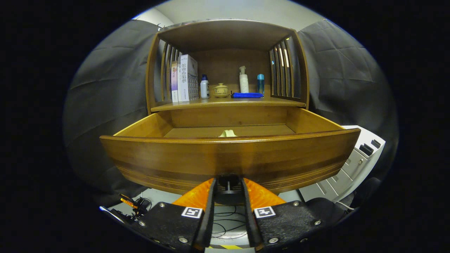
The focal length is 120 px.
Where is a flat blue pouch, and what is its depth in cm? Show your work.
Position in the image: (247, 95)
Endpoints: (231, 95), (263, 95)
Size in the image = 263 - 231 = 32 px
Real size ≈ 14.2 cm
Depth = focal length * real size / size in the image = 120 * 14.2 / 32 = 53.2 cm
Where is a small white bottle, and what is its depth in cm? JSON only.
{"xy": [204, 86], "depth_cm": 49.3}
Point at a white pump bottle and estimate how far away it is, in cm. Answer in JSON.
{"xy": [243, 79], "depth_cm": 52.8}
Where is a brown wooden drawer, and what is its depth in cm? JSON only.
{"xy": [228, 158], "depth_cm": 13.0}
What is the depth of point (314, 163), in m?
0.140
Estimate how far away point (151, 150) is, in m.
0.130
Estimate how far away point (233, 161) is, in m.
0.132
